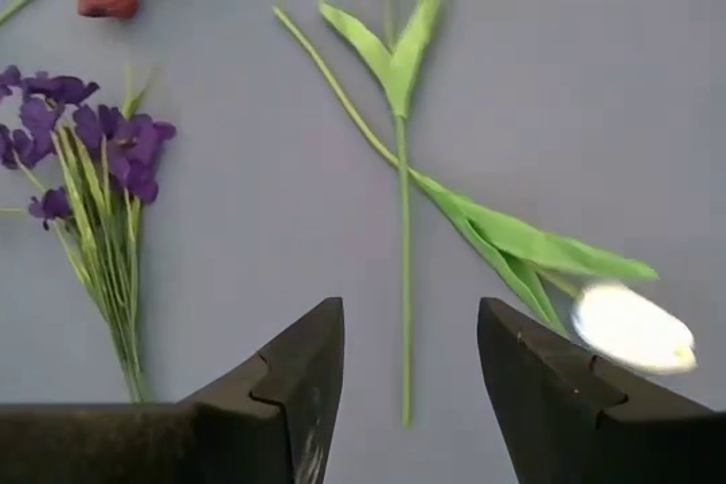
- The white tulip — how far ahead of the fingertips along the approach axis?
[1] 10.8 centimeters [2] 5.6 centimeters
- [2]
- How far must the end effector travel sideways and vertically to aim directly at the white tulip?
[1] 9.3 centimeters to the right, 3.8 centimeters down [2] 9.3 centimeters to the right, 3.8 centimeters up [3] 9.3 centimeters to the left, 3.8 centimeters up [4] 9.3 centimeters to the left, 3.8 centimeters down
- [1]
